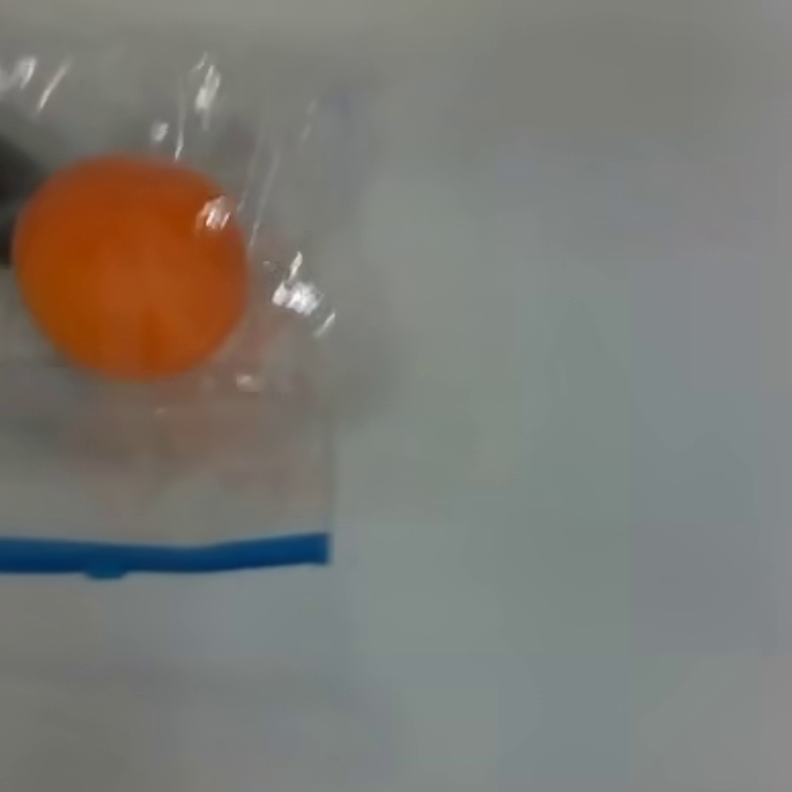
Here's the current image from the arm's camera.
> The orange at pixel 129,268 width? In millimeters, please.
Something like 78 mm.
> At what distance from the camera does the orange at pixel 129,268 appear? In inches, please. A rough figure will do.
It's roughly 16 in from the lens.
